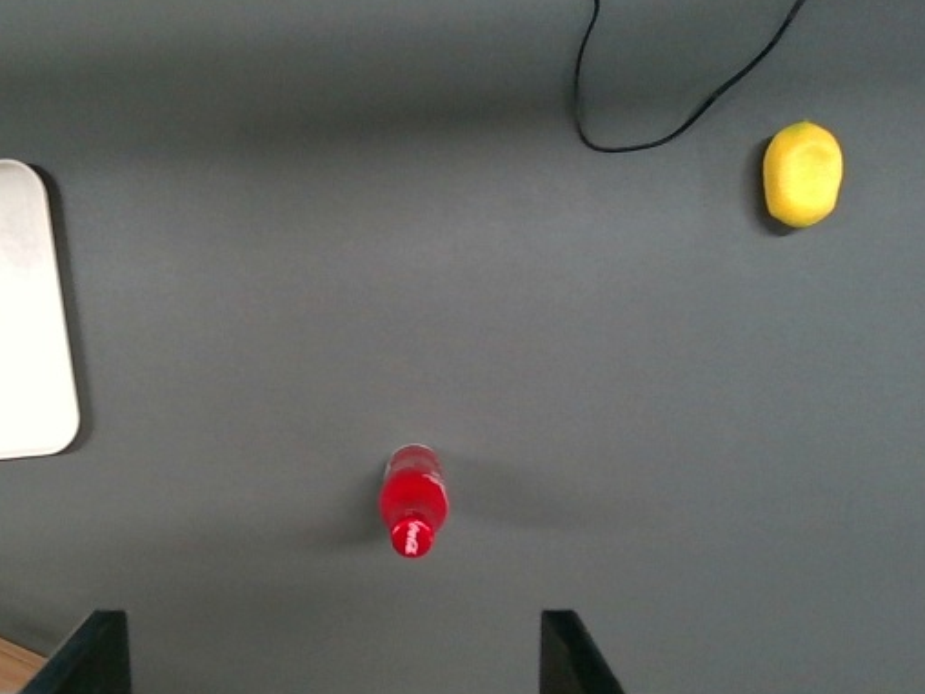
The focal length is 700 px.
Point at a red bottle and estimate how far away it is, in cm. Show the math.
Position in the image: (413, 504)
Edges: (378, 501), (447, 501)
Apparent size = 447 - 378 = 69 px
Physical size ≈ 5.0 cm
Distance from the camera = focal length × physical size / apparent size = 700 × 5.0 / 69 = 50.7 cm
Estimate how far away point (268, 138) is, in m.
0.609
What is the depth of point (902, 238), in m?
0.587
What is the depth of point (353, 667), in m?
0.657
